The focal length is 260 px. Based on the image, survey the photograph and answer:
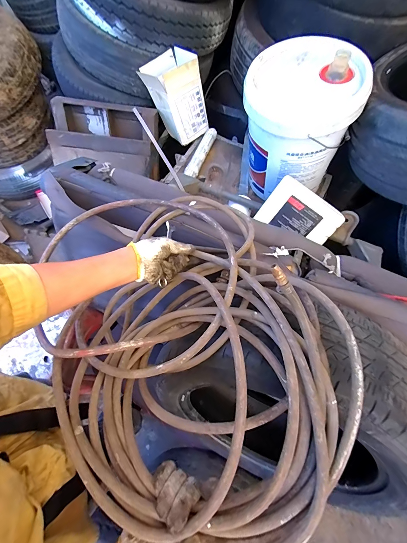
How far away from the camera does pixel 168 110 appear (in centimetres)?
101.1

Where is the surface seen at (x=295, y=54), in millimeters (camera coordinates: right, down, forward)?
(255, -597, 725)

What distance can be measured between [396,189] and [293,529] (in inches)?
29.99

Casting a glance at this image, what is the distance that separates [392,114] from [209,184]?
51.0 centimetres

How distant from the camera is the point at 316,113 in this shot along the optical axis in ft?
2.128

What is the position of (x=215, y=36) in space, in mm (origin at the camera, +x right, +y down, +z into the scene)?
(43, -870, 974)

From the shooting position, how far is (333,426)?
0.343 meters

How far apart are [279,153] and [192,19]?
56.5cm

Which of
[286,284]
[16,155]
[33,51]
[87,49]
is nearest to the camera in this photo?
[286,284]

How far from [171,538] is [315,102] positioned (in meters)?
0.878

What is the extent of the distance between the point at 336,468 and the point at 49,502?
0.412 metres

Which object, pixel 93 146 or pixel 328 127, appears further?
pixel 93 146

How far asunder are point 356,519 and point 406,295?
127.3 centimetres

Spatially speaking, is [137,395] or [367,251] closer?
[367,251]

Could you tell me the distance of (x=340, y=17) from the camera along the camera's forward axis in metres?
0.749

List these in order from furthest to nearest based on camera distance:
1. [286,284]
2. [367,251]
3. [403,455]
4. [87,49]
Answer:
[87,49]
[367,251]
[403,455]
[286,284]

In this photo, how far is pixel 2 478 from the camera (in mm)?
268

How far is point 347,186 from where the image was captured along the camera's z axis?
1072 mm

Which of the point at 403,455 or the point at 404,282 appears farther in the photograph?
the point at 404,282

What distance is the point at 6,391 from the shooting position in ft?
1.502

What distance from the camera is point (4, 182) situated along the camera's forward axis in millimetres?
1664

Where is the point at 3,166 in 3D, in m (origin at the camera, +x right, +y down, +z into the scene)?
(-1.239, -0.649, 1.629)

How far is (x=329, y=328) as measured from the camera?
467 mm
